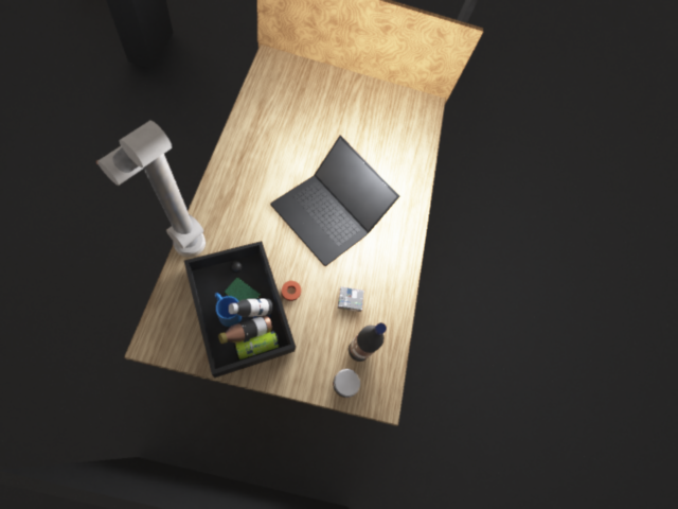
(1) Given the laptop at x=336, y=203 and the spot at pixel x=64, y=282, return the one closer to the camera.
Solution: The laptop at x=336, y=203
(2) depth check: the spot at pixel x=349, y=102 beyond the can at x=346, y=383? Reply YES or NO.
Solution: YES
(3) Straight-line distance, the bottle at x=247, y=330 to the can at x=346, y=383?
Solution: 0.35m
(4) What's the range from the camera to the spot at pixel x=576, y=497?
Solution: 1.96m
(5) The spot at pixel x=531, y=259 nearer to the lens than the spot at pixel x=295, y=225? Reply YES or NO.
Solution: NO
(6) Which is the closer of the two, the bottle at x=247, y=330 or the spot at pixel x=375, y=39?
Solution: The bottle at x=247, y=330
